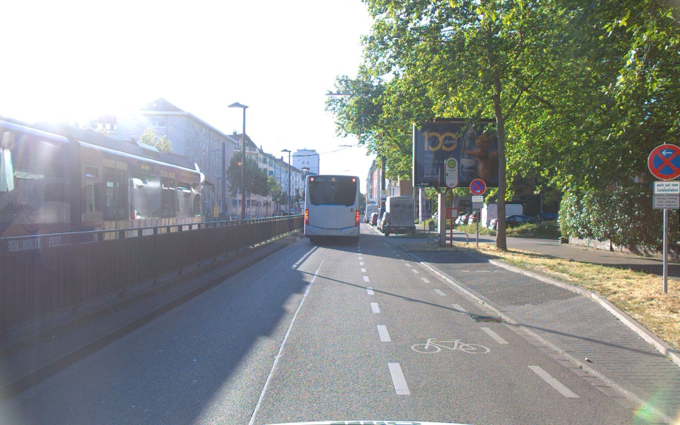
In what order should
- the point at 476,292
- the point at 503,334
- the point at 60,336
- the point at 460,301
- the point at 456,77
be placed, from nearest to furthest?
1. the point at 60,336
2. the point at 503,334
3. the point at 460,301
4. the point at 476,292
5. the point at 456,77

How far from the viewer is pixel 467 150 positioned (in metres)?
24.8

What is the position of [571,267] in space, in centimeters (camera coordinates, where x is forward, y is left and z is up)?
(1462, -579, -143)

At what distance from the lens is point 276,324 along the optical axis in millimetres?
7804

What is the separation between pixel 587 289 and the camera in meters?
10.5

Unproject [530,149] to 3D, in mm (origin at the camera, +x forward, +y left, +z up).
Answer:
(24371, -7883, 2419)

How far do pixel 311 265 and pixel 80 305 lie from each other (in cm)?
974

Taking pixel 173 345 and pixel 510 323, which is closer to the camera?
pixel 173 345

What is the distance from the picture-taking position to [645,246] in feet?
68.5

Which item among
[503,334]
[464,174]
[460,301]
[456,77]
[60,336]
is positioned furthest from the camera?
[464,174]

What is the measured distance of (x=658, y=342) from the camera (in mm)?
6587

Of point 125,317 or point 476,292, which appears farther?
point 476,292

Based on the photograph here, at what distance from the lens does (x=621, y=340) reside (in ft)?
22.5

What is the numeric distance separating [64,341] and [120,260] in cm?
225

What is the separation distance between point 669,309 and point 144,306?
7.59 m

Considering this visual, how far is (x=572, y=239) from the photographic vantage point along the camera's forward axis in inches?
1064

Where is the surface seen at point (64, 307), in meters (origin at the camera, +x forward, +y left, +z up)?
(6.53, 3.20, -1.07)

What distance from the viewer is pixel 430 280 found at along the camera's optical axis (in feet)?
43.4

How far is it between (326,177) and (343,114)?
30761 millimetres

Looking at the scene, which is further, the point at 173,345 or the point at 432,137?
the point at 432,137

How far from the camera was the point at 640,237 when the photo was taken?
21.0 metres

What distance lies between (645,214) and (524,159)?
18.4 ft

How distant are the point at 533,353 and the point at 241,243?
39.4 feet
